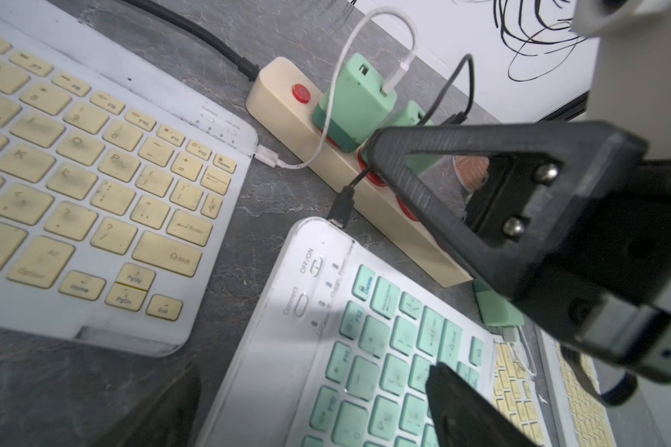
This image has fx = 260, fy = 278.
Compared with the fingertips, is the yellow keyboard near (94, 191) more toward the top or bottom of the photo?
top
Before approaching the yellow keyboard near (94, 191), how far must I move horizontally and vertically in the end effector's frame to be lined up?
4.2in left, 1.8in up
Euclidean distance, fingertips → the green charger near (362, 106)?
5.7in
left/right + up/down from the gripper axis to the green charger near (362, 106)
1.2in right, 3.0in up
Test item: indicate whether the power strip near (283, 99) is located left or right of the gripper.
left
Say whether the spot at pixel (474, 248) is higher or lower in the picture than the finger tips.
higher
